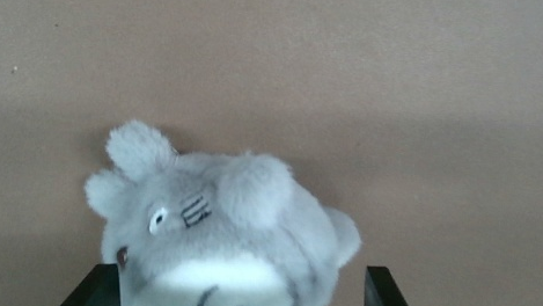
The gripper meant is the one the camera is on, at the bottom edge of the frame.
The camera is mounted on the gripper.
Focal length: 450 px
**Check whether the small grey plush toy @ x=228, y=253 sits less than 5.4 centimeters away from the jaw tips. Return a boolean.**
True

